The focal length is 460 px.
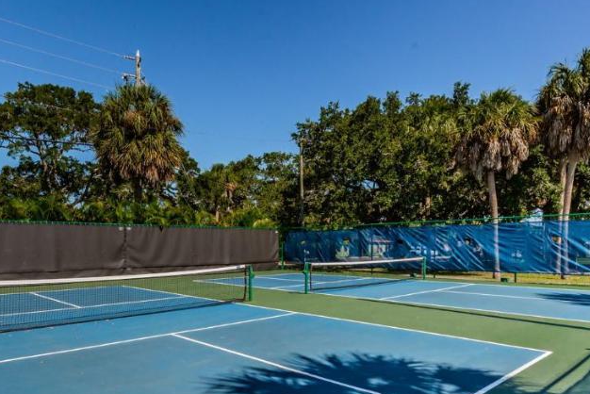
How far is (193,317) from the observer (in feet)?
34.1

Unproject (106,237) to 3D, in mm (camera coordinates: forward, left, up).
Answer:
(20008, 8461, -1887)

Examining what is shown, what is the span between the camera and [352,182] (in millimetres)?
31037

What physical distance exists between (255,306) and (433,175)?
18693 millimetres

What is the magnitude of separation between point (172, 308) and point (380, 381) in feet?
24.7

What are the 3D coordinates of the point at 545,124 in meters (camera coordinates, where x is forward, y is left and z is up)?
(22.57, -11.34, 3.06)

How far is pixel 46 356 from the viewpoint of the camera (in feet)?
22.2

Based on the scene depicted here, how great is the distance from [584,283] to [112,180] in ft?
72.4

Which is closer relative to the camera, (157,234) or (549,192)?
(157,234)

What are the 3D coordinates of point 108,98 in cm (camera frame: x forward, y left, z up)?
(2347, 945, 477)

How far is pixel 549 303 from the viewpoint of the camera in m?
12.8

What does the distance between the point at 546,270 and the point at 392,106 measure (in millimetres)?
20977

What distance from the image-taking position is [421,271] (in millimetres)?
21907

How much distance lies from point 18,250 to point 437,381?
57.6 feet

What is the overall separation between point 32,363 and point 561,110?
74.5 ft

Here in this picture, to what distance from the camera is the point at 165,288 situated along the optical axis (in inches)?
692

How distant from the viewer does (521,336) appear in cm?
847

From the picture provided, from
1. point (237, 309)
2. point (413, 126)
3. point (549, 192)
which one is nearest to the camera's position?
point (237, 309)

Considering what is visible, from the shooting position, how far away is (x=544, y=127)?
22668 millimetres

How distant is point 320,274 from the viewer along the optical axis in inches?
944

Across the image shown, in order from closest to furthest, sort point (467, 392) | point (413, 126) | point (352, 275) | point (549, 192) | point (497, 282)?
point (467, 392)
point (497, 282)
point (352, 275)
point (549, 192)
point (413, 126)

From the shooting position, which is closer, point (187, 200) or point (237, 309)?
point (237, 309)

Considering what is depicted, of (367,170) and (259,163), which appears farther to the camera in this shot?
(259,163)
